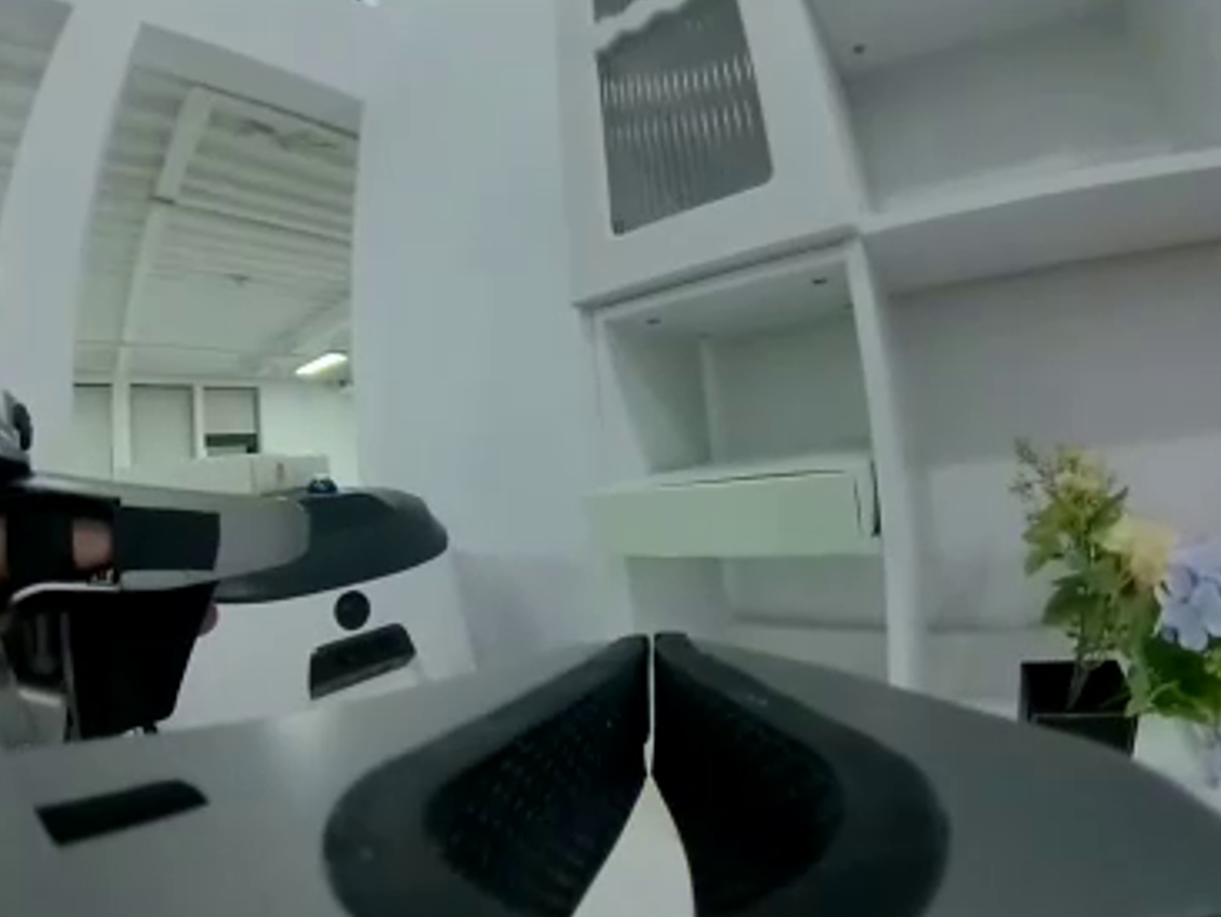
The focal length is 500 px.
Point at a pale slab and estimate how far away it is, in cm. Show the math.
Pixel: (745, 505)
Opposite edges: (737, 465), (737, 558)
Size in the image = 558 − 465 = 93 px
Real size ≈ 7.2 cm
Depth = focal length × real size / size in the image = 500 × 7.2 / 93 = 38.7 cm
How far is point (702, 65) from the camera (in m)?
0.453
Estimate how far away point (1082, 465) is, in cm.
35.2
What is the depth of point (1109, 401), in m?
0.455
